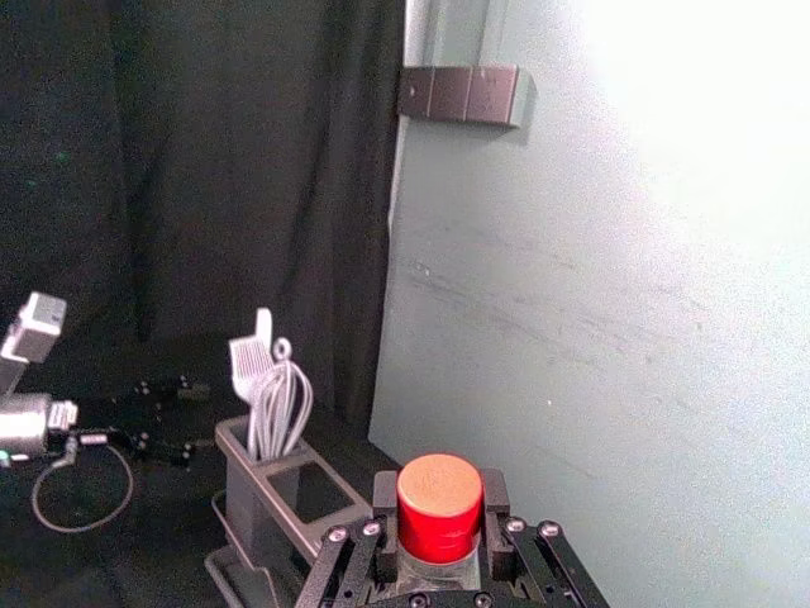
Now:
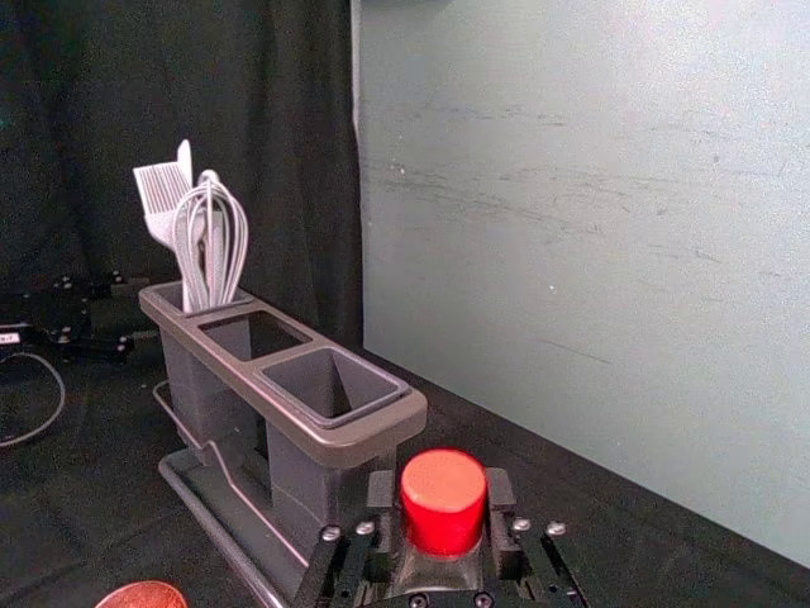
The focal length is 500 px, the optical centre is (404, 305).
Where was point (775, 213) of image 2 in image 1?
[744, 382]
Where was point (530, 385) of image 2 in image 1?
[521, 484]
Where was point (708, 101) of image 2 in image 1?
[695, 278]
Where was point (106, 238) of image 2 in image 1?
[159, 307]
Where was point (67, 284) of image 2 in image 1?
[145, 389]
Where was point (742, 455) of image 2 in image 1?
[703, 584]
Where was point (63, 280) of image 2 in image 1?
[142, 385]
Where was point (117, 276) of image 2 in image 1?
[183, 382]
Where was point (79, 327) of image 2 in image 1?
[154, 433]
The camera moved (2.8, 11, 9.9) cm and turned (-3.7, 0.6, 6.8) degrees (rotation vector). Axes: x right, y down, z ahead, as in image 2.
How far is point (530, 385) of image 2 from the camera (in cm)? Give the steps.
In image 1: (521, 484)
Lens distortion: small
With the camera's turn undone = (521, 484) rotated by (3.7, -0.6, -6.8) degrees = (531, 434)
Shift in y = 434 - 385 = 49 px
Pixels from centre = 434 - 305 = 129 px
Depth = (focal length · move down - pixels from centre · move ahead) / shift = (500 · 11 - 129 · 9.9) / 49 = (5500 - 1277.1) / 49 = 4222.9 / 49 = 86.2 cm
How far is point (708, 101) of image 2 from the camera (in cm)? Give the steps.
In image 1: (695, 278)
Lens distortion: small
With the camera's turn undone = (695, 278) rotated by (3.7, -0.6, -6.8) degrees = (683, 212)
Shift in y = 212 - 101 = 111 px
Pixels from centre = 212 - 305 = -93 px
Depth = (focal length · move down - pixels from centre · move ahead) / shift = (500 · 11 - (-93) · 9.9) / 111 = (5500 - (-920.7)) / 111 = 6420.7 / 111 = 57.8 cm
